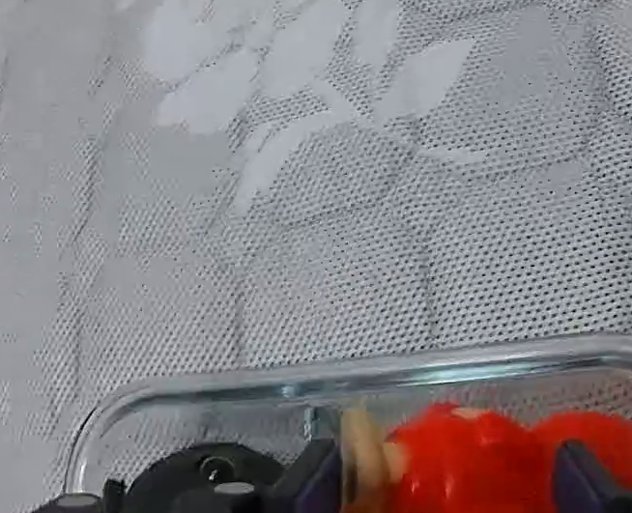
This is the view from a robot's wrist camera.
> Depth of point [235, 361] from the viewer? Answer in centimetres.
26.7
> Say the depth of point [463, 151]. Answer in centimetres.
26.4
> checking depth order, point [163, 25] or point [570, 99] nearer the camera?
point [570, 99]
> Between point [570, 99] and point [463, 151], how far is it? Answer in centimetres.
4.6
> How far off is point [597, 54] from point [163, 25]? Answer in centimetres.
20.8
